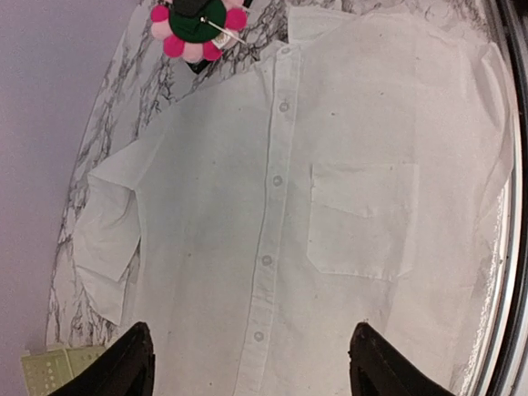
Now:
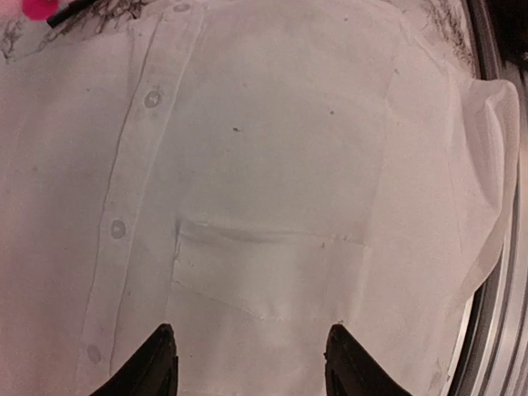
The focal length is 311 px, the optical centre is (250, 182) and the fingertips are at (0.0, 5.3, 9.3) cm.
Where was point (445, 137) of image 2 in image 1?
[459, 90]
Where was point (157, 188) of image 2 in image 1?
[296, 153]
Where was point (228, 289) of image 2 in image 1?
[343, 201]
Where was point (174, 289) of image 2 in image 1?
[313, 206]
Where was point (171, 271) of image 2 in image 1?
[310, 196]
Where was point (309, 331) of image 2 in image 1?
[391, 221]
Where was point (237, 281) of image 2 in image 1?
[347, 196]
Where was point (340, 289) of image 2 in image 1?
[404, 191]
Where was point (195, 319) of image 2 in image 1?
[326, 223]
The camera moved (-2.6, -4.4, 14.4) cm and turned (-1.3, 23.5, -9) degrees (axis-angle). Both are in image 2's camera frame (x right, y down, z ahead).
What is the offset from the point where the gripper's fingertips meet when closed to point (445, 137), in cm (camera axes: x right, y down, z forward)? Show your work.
Match in image 1: (459, 90)
Lens distortion: too large to triangulate
Depth by eye ≈ 18.0 cm
Right of the camera ≈ 13.2 cm
Down from the camera ≈ -3.0 cm
From the fingertips = (right, down, depth) − fingertips = (13.2, -3.0, 18.0) − (0.0, 5.3, 9.3) = (13.2, -8.3, 8.7) cm
Is that point where the fingertips would close? no
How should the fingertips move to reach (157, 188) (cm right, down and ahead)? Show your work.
Match in image 1: (296, 153)
Lens distortion: small
Without the rotation = (296, 153) rotated by (1.3, -23.5, 9) degrees = (171, 143)
Parallax in y = 143 − 188 = -45 px
Pixels from centre = 143 − 182 = -39 px
Depth = (focal length × move down − pixels from centre × move ahead) ÷ parallax = (311 × (-4.4) − (-39) × 14.4) ÷ (-45) = (-1368.4 − (-561.6)) ÷ (-45) = -806.8 ÷ (-45) = 17.9 cm
Right of the camera ≈ -5.6 cm
Down from the camera ≈ 0.4 cm
From the fingertips = (right, down, depth) − fingertips = (-5.6, 0.4, 17.9) − (0.0, 5.3, 9.3) = (-5.6, -4.9, 8.6) cm
Is that point where the fingertips would close? no
